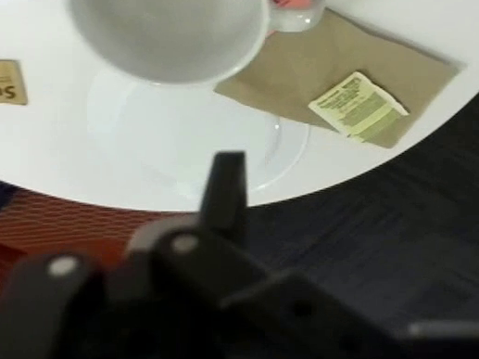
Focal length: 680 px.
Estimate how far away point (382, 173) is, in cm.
166.7
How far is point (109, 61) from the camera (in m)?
0.416
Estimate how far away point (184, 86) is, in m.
0.433
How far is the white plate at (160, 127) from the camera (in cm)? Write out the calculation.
Physical size ≈ 17.7 cm
Edges: (88, 101), (282, 175)
Apparent size = √((282 - 88)² + (175 - 101)²) = 208 px
Distance = focal length · physical size / apparent size = 680 · 17.7 / 208 = 57.9 cm
